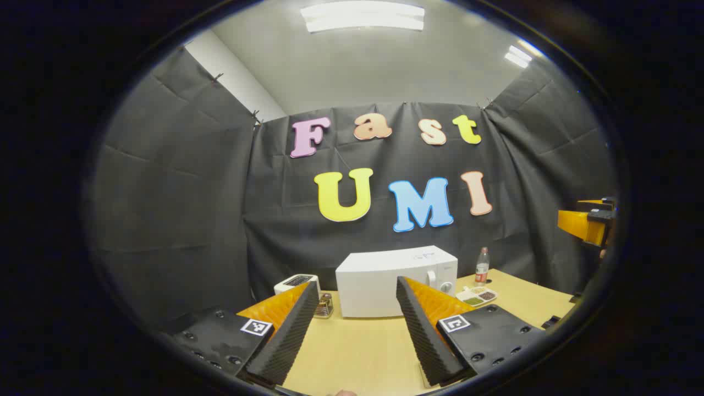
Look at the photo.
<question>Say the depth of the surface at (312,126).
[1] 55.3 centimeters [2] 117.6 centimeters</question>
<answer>2</answer>
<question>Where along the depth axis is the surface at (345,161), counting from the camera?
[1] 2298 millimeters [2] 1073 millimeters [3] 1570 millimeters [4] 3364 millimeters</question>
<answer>2</answer>
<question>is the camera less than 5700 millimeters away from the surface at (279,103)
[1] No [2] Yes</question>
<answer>2</answer>
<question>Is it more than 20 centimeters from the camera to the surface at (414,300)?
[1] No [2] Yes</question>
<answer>1</answer>
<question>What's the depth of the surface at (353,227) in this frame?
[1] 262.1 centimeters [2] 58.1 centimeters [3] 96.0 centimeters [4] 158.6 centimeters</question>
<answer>3</answer>
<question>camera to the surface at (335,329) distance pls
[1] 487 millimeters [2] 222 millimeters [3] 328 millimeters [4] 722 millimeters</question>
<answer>1</answer>
